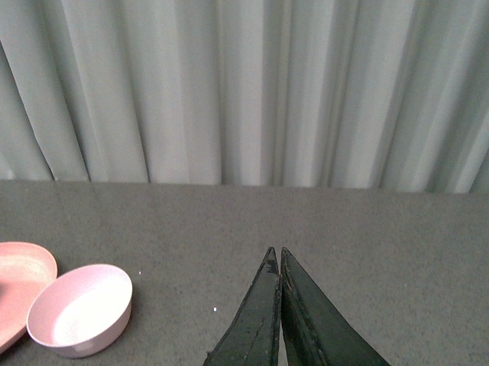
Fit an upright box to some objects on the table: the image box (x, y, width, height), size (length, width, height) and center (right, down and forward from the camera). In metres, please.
- pink bowl: [27, 264, 105, 94], [0.119, 0.116, 0.046], [-0.205, 0.169, 0.388] m

